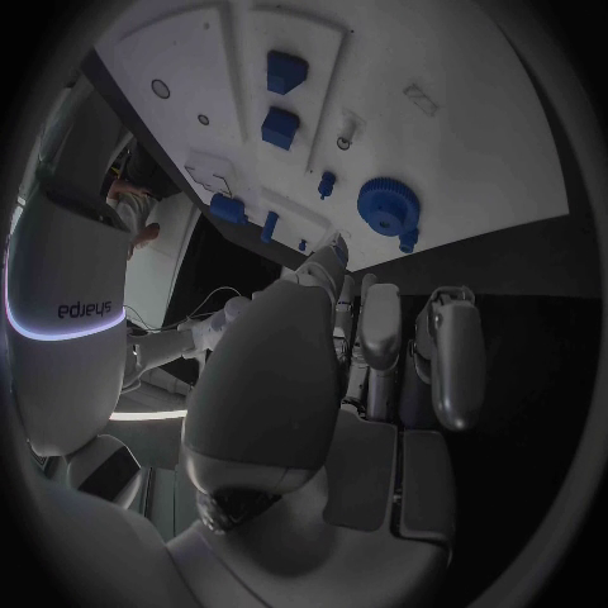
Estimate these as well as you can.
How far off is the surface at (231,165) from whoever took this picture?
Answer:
176 mm
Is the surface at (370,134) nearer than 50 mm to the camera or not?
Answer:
No
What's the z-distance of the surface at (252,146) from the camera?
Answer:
142 mm
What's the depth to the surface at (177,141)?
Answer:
145 mm
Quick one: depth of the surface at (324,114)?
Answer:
92 mm
